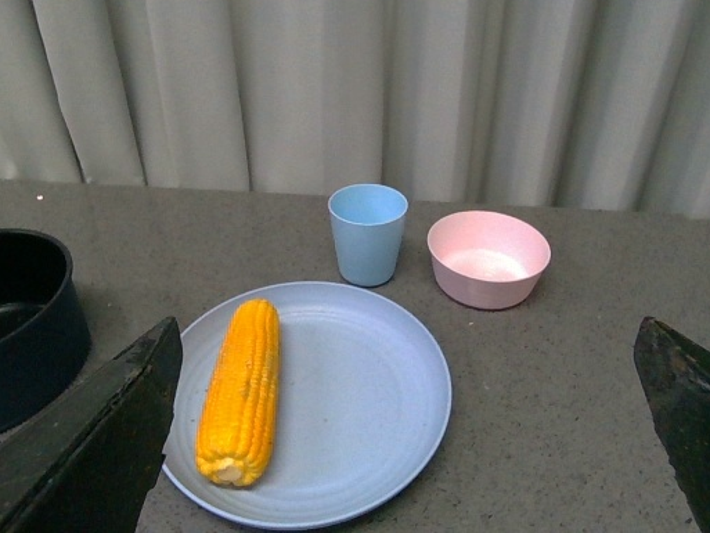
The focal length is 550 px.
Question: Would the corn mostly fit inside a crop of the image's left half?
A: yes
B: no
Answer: A

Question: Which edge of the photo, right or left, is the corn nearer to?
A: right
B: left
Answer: B

